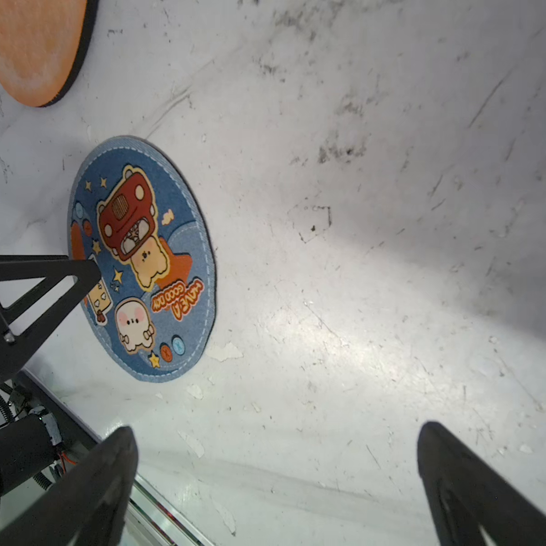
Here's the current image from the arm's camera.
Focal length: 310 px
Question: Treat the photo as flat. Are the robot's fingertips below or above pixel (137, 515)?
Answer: above

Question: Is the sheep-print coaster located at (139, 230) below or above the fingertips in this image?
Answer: above

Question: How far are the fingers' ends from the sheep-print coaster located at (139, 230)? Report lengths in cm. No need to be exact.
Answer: ~19 cm

